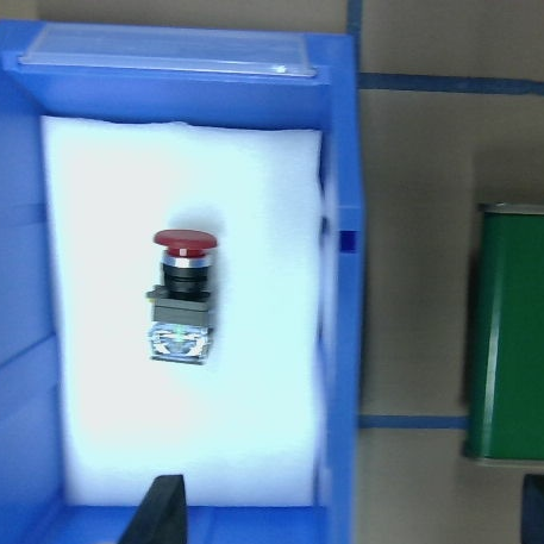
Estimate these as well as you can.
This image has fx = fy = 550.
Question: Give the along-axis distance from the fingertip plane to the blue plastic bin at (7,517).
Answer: 150 millimeters.

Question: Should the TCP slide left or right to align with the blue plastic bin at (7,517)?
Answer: Left.

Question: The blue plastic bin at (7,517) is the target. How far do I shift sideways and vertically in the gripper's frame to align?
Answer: 192 millimeters left and 92 millimeters down.

